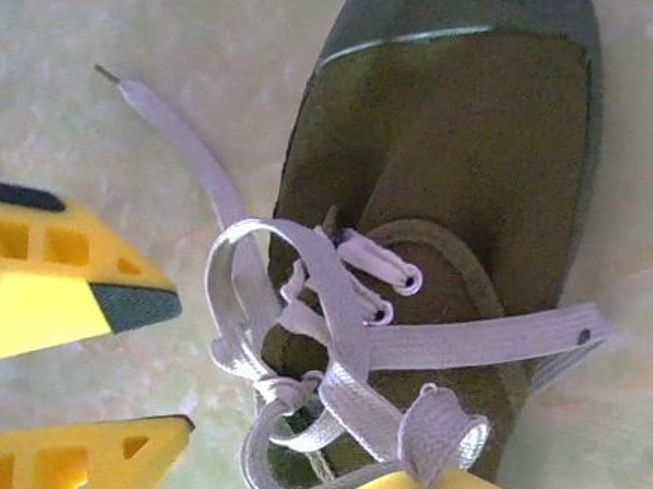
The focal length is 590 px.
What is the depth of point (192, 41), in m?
0.255
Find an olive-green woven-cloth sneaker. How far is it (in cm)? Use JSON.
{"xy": [443, 150], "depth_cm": 15.7}
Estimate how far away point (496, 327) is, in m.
0.147
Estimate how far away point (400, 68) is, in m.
0.169
